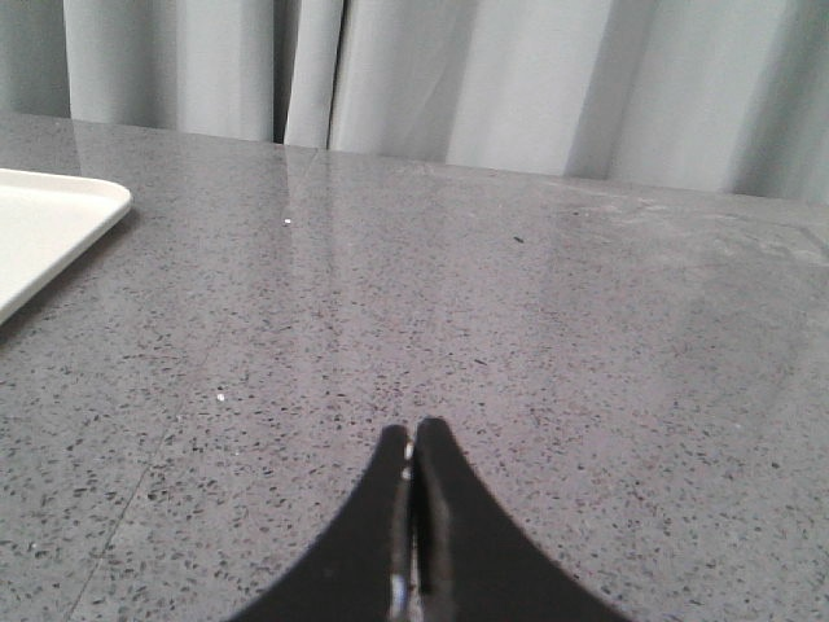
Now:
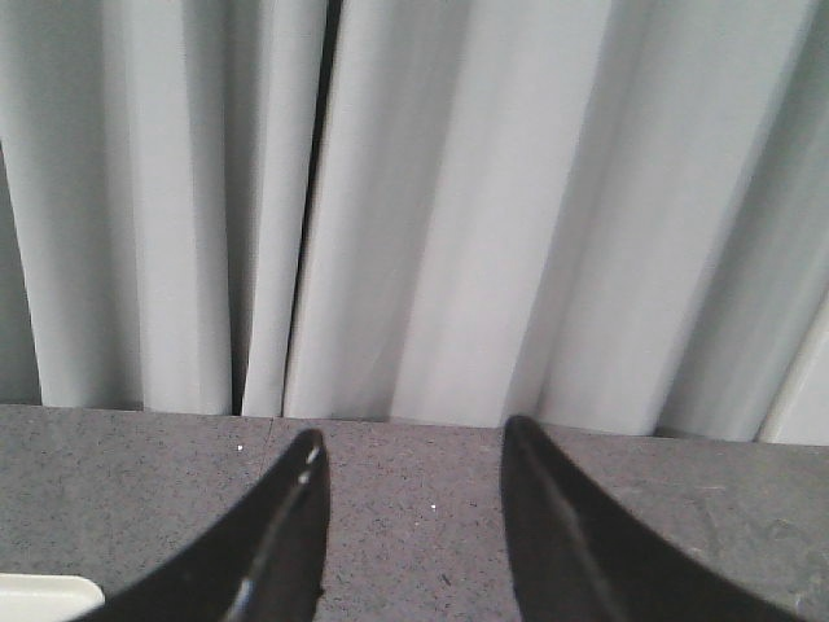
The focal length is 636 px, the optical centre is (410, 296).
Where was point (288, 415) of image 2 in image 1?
[334, 148]
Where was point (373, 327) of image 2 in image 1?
[430, 46]
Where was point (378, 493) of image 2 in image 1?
[436, 194]
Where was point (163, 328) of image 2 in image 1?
[202, 24]
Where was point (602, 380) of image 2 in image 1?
[684, 127]
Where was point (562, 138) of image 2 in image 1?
out of view
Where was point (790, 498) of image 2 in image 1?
out of view
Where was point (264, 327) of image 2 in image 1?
[312, 23]
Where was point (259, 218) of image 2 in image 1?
out of view
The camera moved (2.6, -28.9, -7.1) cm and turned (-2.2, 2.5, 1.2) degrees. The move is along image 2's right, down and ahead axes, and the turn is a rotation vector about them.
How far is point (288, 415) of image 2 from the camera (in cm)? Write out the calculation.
Same point in image 1: (334, 148)
Lens distortion: small
With the camera's turn undone = (334, 148) rotated by (2.2, -2.5, -1.2) degrees = (301, 123)
Parallax in y = 123 - 415 = -292 px
Pixels from centre = 123 - 296 = -173 px
Depth = (focal length * move down - pixels from centre * move ahead) / parallax = (636 * (-28.9) - (-173) * (-7.1)) / (-292) = (-18380.4 - 1228.3) / (-292) = -19608.7 / (-292) = 67.2 cm
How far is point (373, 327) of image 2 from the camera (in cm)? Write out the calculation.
Same point in image 1: (430, 46)
Lens distortion: small
With the camera's turn undone = (430, 46) rotated by (2.2, -2.5, -1.2) degrees = (397, 17)
Parallax in y = 17 - 327 = -310 px
Pixels from centre = 17 - 296 = -279 px
Depth = (focal length * move down - pixels from centre * move ahead) / parallax = (636 * (-28.9) - (-279) * (-7.1)) / (-310) = (-18380.4 - 1980.9) / (-310) = -20361.3 / (-310) = 65.7 cm
